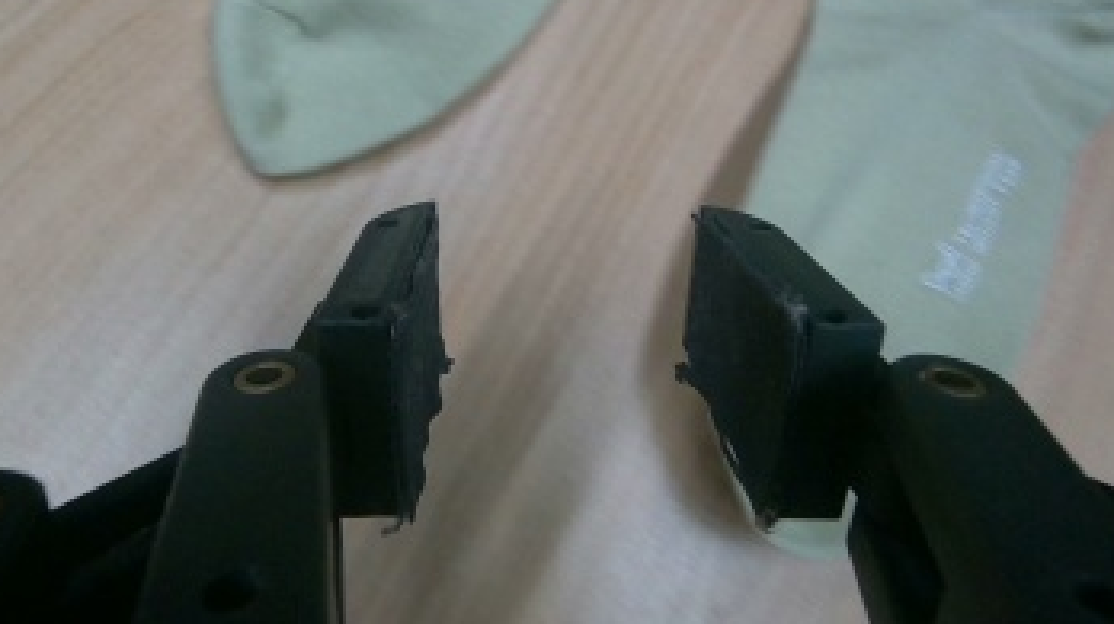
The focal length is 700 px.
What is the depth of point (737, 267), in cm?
8.9
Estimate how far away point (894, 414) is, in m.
0.07
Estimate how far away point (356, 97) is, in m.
0.17
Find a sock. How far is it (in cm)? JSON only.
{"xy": [993, 24], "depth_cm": 18.5}
